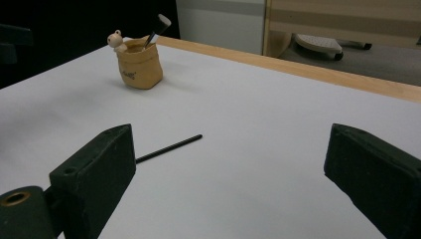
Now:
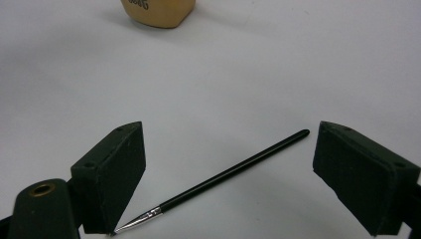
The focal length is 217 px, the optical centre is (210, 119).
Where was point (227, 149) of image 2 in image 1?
[161, 144]
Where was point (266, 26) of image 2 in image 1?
[199, 89]
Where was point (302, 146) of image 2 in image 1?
[198, 142]
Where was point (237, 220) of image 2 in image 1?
[158, 171]
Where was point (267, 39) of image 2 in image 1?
[197, 95]
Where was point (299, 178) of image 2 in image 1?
[192, 155]
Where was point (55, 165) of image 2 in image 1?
[72, 152]
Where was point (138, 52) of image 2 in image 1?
[126, 101]
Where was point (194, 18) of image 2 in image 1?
[161, 84]
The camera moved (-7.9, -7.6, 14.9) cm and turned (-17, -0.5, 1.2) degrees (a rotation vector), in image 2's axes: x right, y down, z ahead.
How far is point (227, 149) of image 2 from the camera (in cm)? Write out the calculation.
Match in image 1: (161, 144)
Lens distortion: small
Corrected for the turn = (161, 144) rotated by (17, 0.5, -1.2) degrees = (162, 80)
Parallax in y = 80 - 149 = -69 px
Pixels from centre = 80 - 119 = -39 px
Depth = (focal length × move down - pixels from centre × move ahead) / parallax = (217 × (-7.6) - (-39) × 14.9) / (-69) = (-1649.2 - (-581.1)) / (-69) = -1068.1 / (-69) = 15.5 cm
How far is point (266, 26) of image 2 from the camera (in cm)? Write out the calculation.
Match in image 1: (199, 89)
Lens distortion: small
Corrected for the turn = (199, 89) rotated by (17, 0.5, -1.2) degrees = (199, 19)
Parallax in x = 199 - 266 = -67 px
Pixels from centre = 199 - 210 = -11 px
Depth = (focal length × move right - pixels from centre × move ahead) / parallax = (217 × (-7.9) - (-11) × 14.9) / (-67) = (-1714.3 - (-163.9)) / (-67) = -1550.4 / (-67) = 23.1 cm
